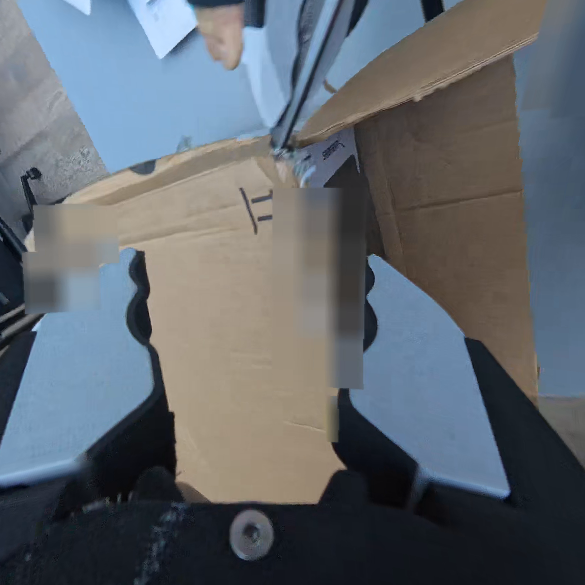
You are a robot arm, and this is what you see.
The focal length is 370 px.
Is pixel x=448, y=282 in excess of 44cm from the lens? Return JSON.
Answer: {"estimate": true}
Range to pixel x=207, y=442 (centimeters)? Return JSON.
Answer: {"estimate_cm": 51.3}
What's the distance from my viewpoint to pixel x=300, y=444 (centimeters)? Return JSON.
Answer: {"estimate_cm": 43.2}
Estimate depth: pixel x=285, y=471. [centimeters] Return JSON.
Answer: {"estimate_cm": 47.3}
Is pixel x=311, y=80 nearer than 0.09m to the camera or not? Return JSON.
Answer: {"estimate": false}
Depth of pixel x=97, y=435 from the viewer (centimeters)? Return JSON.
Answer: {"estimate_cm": 6.1}
